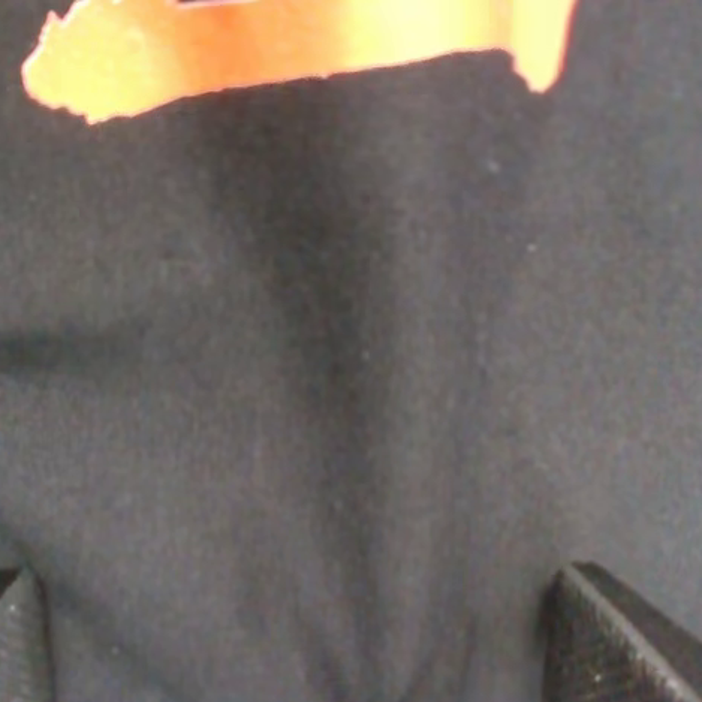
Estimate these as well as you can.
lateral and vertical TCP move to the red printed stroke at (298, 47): Left 0.1 cm and up 6.8 cm.
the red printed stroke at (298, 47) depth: 9.7 cm.
